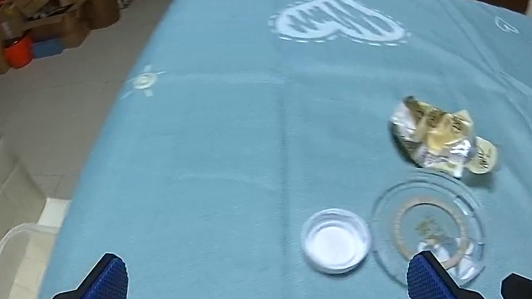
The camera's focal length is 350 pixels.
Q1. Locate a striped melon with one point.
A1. Not in view

Q2. For this image, determine the depth of the small white cap. (in cm) Just the number.
A2. 20.7

Q3. Give the pixel coordinates of an orange bucket.
A3. <17, 52>

